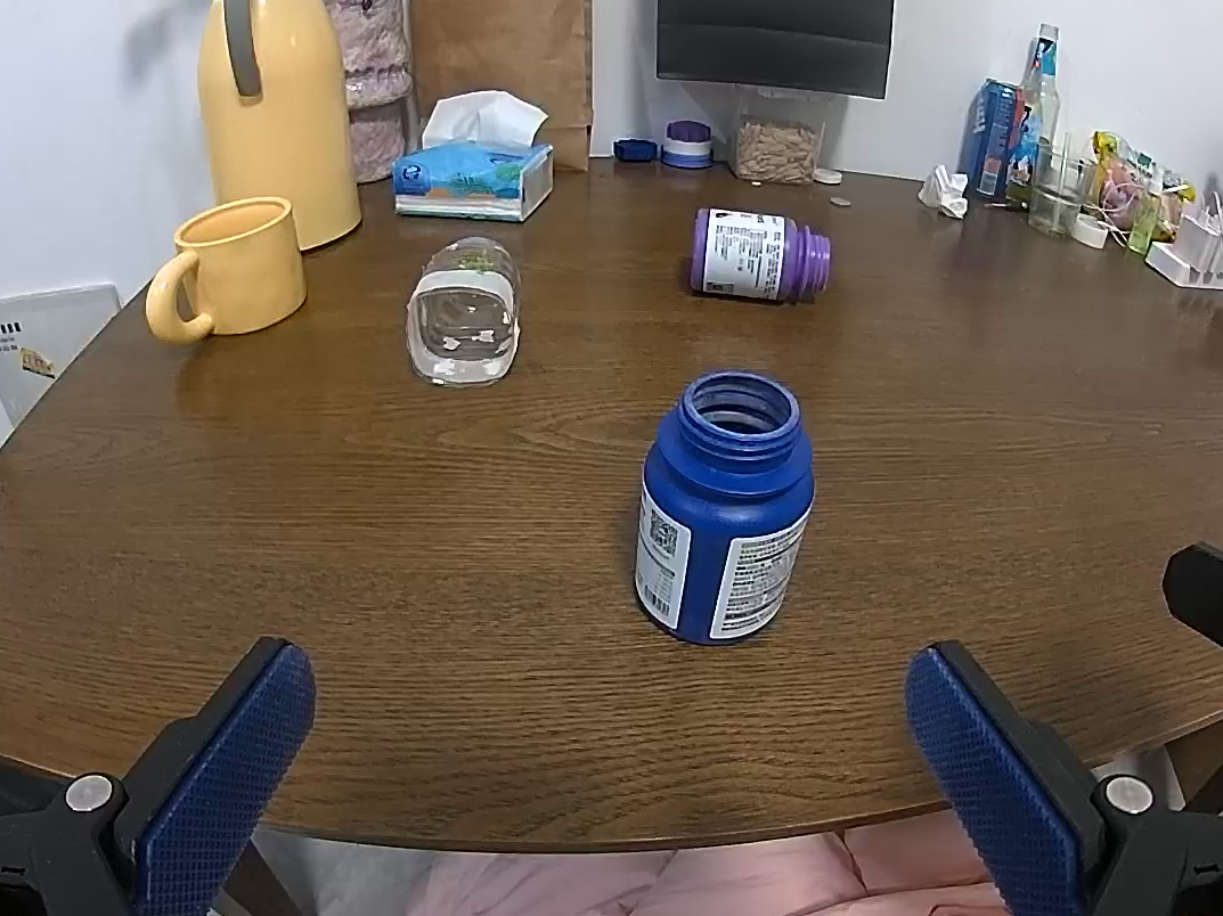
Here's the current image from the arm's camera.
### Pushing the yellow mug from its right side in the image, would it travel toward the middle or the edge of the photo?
The edge

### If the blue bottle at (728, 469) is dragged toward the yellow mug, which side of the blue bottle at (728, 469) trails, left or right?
Right

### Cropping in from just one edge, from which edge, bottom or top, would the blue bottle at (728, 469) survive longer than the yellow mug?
Top

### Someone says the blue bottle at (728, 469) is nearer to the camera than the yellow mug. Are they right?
Yes

